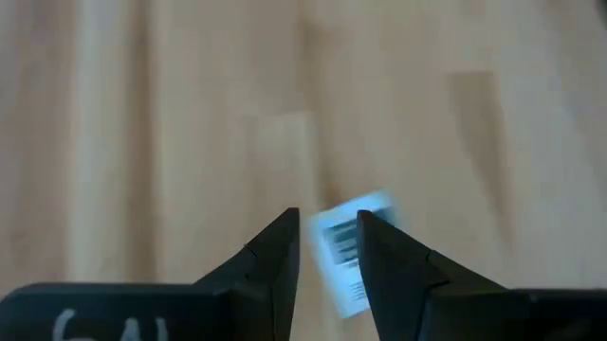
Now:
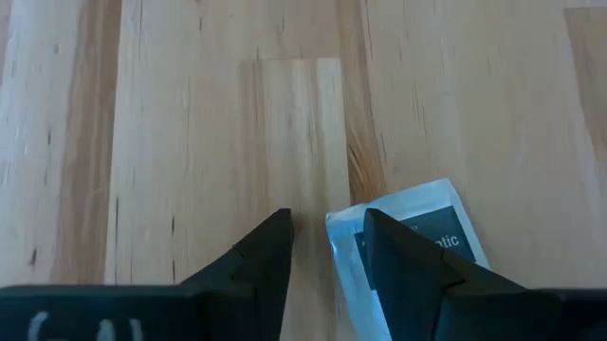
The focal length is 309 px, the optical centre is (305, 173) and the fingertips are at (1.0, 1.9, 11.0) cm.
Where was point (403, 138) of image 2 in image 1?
[353, 167]
